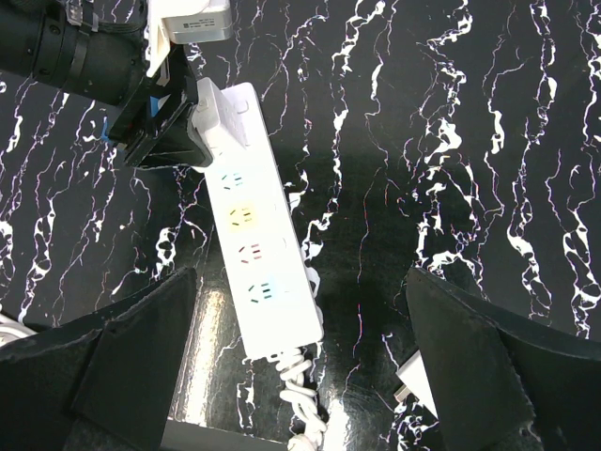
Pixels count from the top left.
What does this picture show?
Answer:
A white power strip lies on a black, white-veined marble-look surface, with a black robotic gripper at its far end and two dark gripper fingers in the foreground.
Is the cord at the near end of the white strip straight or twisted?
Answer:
The cord is twisted.
Tell me the sideways offset of the strip at pixel (292,320) relative to the end effector.
Answer:
left: 1.0 cm
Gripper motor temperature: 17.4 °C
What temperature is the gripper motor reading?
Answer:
The gripper motor reads 17.4 °C.
Tell me the along-axis distance from the gripper's tips to the strip at pixel (292,320).
Answer:
8.4 cm
